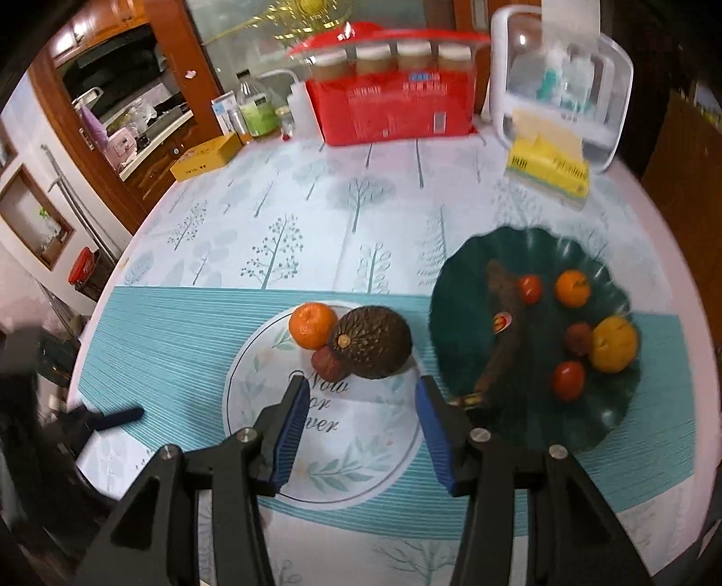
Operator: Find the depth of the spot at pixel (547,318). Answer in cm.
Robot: 22.7
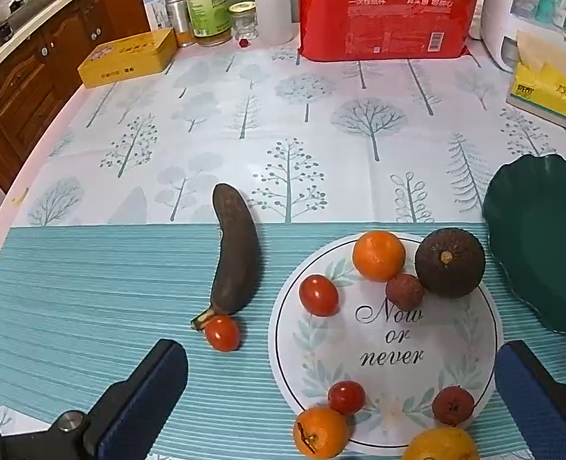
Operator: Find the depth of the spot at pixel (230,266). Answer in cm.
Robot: 31.1
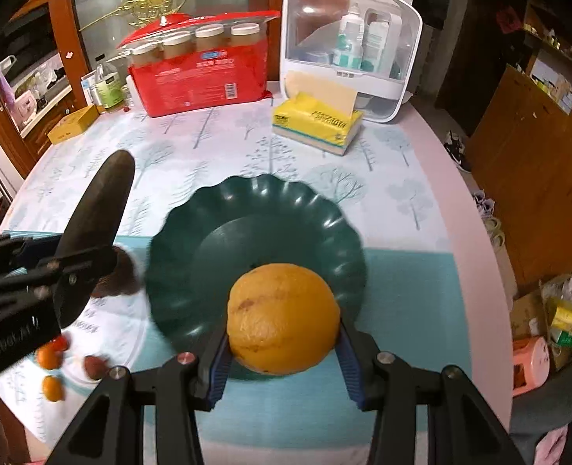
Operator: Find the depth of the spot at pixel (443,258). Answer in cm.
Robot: 27.5
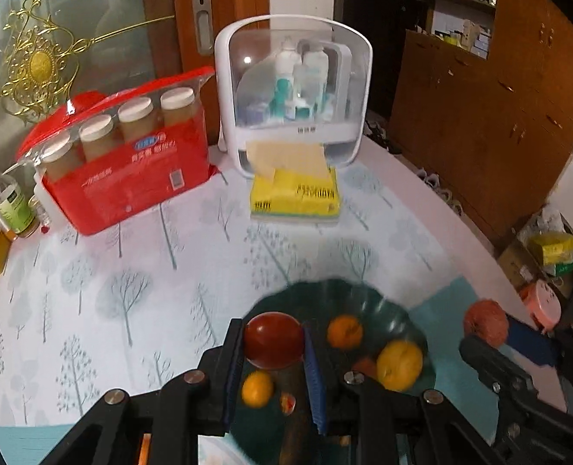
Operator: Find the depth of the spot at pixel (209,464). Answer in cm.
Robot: 18.3
